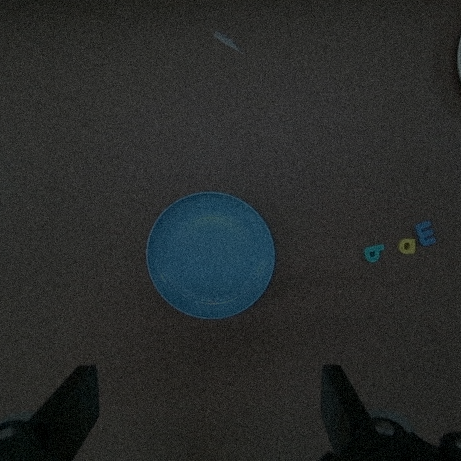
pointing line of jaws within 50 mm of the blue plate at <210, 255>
Yes.
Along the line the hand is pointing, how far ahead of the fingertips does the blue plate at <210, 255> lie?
Approximately 434 mm.
